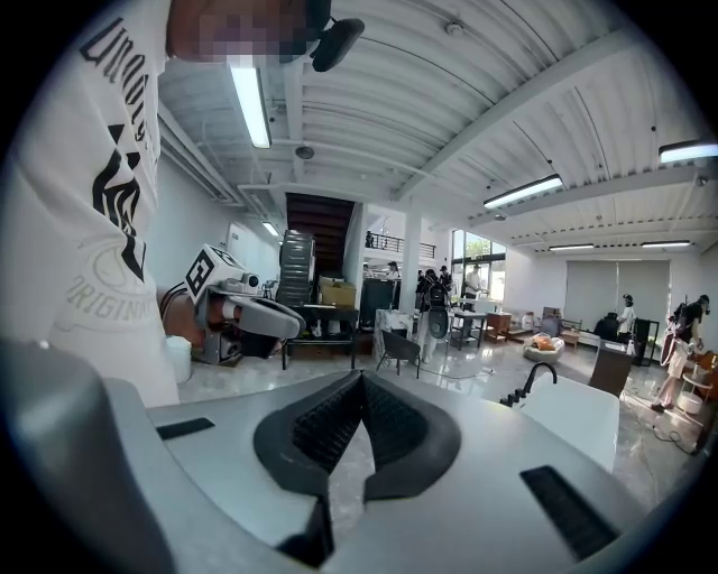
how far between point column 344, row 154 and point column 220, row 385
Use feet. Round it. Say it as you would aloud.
eleven feet

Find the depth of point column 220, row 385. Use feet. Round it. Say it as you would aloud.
five feet

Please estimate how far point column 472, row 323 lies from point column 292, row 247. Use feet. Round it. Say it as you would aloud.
fourteen feet

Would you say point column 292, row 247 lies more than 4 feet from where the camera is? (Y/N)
Y

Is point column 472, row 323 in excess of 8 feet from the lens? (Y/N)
Y

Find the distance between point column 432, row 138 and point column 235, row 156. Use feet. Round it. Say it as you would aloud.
nine feet

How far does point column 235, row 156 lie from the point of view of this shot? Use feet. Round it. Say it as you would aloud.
six feet

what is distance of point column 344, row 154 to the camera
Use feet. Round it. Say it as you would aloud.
six feet

